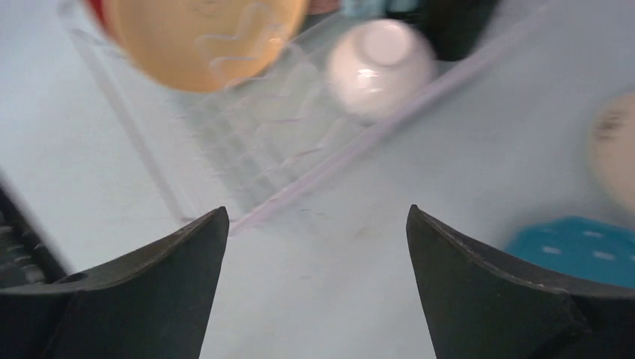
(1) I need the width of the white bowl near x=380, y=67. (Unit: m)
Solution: Probably around 0.100 m.
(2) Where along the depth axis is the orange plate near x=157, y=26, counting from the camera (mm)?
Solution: That's 297 mm.
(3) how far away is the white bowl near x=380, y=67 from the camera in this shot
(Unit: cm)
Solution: Maybe 30.4 cm.
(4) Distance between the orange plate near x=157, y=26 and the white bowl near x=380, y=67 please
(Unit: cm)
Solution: approx 21.1 cm
